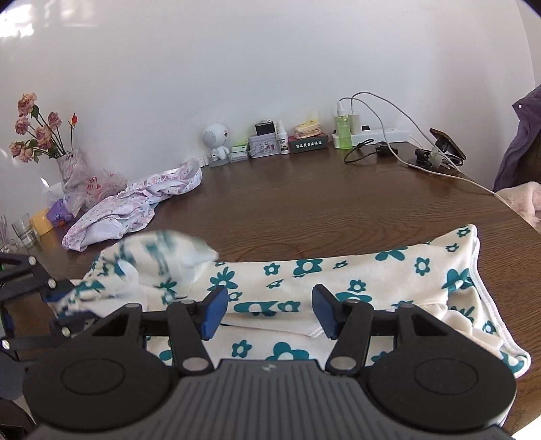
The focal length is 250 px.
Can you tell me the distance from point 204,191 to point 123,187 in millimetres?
464

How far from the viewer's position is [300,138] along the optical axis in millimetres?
664

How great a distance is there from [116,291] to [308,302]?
0.150 meters

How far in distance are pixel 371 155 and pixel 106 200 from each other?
0.621m

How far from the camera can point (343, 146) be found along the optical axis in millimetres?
618

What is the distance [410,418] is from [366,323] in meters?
0.043

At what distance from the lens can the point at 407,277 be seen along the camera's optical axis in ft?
0.529

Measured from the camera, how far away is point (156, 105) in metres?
0.743

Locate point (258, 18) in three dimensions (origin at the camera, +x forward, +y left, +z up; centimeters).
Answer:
(57.0, 3.8, 64.1)

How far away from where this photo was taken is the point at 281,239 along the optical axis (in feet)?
0.977

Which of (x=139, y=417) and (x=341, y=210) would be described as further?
(x=341, y=210)

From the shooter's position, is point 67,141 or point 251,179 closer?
point 251,179

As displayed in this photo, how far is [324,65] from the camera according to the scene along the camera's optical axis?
62.9cm

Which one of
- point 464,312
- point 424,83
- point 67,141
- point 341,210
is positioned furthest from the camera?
point 67,141

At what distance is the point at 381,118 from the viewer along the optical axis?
682mm

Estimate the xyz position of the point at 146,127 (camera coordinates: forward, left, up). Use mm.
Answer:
(787, 451, 370)

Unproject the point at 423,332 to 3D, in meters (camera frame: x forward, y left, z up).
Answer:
(0.068, -0.051, -0.034)

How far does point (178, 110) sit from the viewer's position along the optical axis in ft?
2.461

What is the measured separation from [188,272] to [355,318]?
180 millimetres

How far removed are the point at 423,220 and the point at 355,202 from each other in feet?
0.343

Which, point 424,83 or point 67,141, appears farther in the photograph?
point 67,141

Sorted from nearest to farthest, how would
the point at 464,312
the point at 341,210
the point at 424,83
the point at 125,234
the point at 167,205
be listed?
the point at 464,312
the point at 341,210
the point at 125,234
the point at 167,205
the point at 424,83

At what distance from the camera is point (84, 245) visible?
412mm
